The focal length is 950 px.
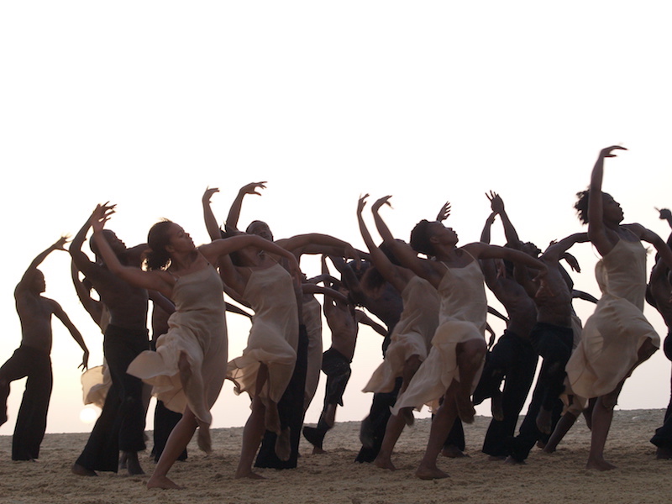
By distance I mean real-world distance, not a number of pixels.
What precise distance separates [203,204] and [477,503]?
3.66 meters

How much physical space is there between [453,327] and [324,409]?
4056 mm

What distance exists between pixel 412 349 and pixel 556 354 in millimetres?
1360

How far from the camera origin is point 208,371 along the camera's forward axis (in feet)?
23.6

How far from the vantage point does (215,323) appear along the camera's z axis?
7.22 metres

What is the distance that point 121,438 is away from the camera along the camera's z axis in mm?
8828

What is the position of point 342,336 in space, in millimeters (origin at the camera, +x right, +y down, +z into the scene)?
(76, 1018, 11398)

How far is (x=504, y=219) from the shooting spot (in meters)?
9.41

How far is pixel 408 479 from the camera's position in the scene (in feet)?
25.1

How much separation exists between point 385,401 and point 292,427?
990 millimetres

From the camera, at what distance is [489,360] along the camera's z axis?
373 inches

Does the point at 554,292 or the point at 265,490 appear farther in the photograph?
the point at 554,292

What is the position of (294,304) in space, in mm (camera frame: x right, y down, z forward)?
(-362, 457, 8234)

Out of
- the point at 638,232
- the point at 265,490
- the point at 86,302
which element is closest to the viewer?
the point at 265,490

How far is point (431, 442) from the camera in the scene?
750cm

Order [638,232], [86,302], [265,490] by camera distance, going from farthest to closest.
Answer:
1. [86,302]
2. [638,232]
3. [265,490]

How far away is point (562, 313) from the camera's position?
29.8 feet

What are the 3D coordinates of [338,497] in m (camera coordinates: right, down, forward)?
(0.02, 1.75, 6.73)

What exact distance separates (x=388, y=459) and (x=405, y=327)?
1250 millimetres

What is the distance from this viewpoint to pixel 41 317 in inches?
419

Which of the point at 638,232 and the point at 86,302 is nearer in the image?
the point at 638,232

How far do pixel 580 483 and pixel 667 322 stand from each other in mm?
2938

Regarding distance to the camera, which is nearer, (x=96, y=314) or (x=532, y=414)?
(x=532, y=414)
